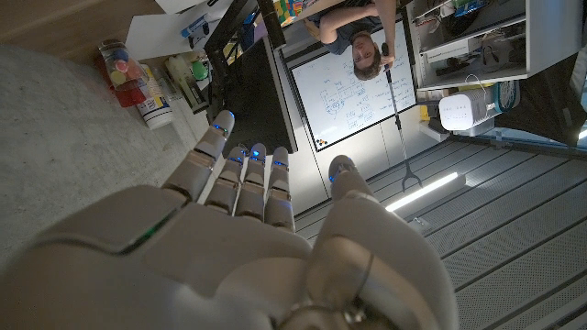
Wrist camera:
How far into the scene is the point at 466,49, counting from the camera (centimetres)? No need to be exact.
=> The camera is 167 cm from the point at 466,49.
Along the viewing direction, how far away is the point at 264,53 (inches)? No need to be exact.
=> Somewhere near 26 in.
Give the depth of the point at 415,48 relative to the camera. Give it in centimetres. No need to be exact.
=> The depth is 198 cm.
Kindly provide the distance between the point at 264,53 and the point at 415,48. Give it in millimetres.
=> Estimated: 1988 mm.
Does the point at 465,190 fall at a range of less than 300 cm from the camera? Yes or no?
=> Yes.
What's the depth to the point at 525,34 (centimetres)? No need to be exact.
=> Depth: 137 cm.
